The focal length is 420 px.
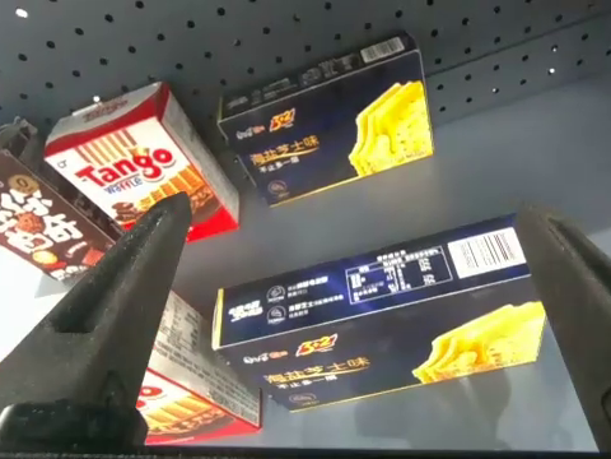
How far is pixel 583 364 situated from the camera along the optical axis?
0.089 metres

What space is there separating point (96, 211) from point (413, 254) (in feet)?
1.036

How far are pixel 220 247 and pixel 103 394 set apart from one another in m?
0.323

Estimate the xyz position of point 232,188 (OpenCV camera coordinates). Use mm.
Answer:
(-72, -41, 421)

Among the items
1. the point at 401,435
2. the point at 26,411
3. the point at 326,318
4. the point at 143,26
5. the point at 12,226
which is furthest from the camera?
the point at 12,226

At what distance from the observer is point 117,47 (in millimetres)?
320

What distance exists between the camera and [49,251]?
0.403 m

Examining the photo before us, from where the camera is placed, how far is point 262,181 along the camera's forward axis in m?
0.384

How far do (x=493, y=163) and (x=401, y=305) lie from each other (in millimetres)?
223

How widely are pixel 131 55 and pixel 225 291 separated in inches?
8.48

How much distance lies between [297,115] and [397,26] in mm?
106

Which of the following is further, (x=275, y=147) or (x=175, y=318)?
(x=275, y=147)

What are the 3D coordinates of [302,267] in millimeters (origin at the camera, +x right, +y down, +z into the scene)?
(-2, 31, 352)

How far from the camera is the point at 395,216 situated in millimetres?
352

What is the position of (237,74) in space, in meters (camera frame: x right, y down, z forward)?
(-0.056, -0.127, 0.347)

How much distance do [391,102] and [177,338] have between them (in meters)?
0.238

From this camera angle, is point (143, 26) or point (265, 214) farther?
point (265, 214)

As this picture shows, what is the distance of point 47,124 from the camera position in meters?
0.358

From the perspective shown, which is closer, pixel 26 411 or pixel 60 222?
pixel 26 411

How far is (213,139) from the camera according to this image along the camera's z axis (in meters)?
0.390

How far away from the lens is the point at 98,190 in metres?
0.346

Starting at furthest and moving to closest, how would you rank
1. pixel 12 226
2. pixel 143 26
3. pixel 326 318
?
pixel 12 226, pixel 143 26, pixel 326 318

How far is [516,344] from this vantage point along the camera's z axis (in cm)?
22.4
